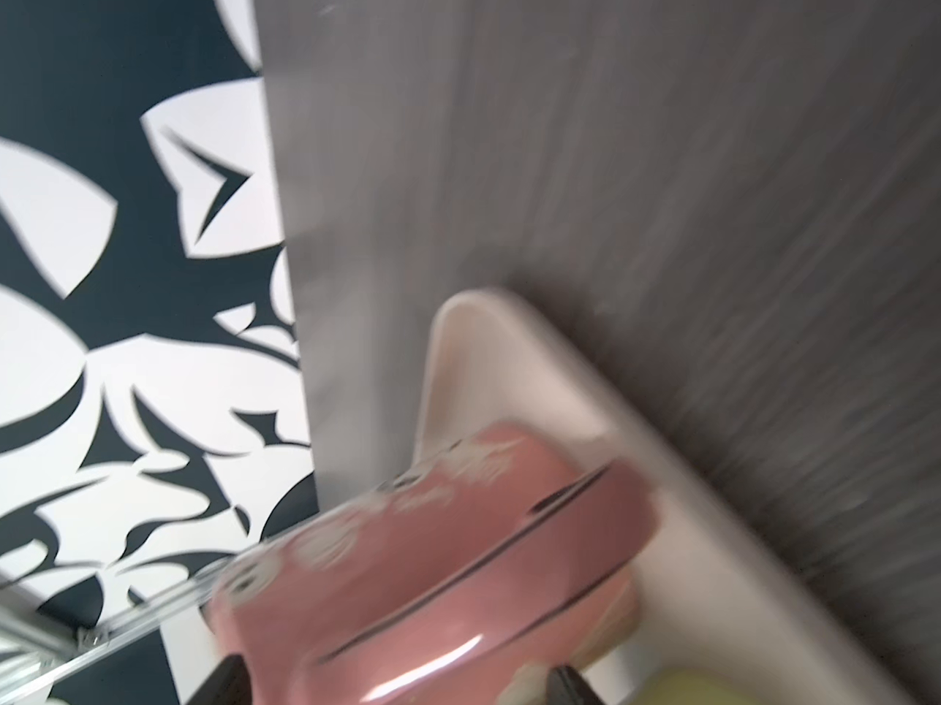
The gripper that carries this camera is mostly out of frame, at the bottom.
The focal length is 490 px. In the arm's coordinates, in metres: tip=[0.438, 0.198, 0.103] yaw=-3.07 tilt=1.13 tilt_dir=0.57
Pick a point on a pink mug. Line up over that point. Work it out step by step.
Pink mug: pixel (401, 618)
Where the gripper would land: (574, 581)
Offset right in the picture ≈ -0.014 m
Offset up in the picture ≈ -0.011 m
Picture right, in the arm's axes = (cos(yaw), sin(yaw)) = (cos(-3.07), sin(-3.07)) = (-0.997, -0.072)
Picture up, in the arm's axes = (-sin(yaw), cos(yaw)) = (0.072, -0.997)
Move = offset right × picture right + offset up × picture up = -0.014 × (-0.997, -0.072) + (-0.011) × (0.072, -0.997) = (0.013, 0.012) m
Target = tip + move = (0.438, 0.198) + (0.013, 0.012) = (0.451, 0.210) m
Distance to move = √(0.013² + 0.012²) = 0.018 m
Lined up already (within 0.02 m)? 0.018 < 0.02, so yes
